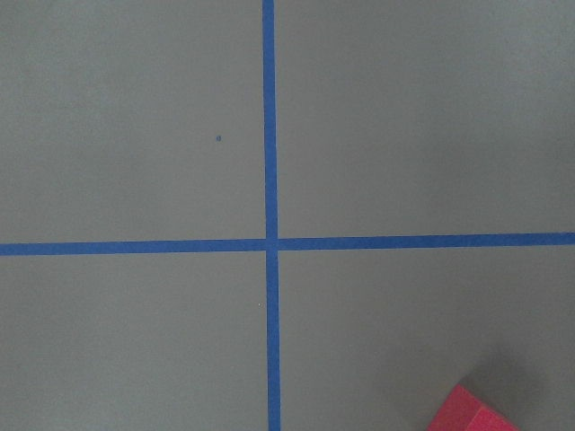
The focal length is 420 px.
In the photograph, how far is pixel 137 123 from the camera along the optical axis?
1.195 feet

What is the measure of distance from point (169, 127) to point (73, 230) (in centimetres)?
12.2

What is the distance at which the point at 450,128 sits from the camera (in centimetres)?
35.0

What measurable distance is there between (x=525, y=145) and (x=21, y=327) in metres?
0.454

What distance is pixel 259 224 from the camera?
0.352 meters

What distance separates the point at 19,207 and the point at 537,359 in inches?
17.85

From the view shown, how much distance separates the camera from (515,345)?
1.098 ft

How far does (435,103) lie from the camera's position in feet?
1.155

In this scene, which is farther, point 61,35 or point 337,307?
point 61,35

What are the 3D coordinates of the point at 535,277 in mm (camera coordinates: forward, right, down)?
(338, 201, 48)

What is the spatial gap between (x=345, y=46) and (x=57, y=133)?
263 mm

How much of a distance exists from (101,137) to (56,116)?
0.152ft

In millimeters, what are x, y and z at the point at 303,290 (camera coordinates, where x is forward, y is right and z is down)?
(347, 13, 61)

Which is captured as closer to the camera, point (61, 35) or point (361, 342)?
point (361, 342)

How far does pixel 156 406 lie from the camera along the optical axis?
13.63 inches

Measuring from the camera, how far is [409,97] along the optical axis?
0.353 m

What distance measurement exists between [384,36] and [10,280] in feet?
1.268

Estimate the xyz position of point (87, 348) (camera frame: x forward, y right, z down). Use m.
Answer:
(0.353, -0.169, 0.111)

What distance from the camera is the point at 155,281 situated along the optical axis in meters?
0.353

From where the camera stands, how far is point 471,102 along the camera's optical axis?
0.350 metres
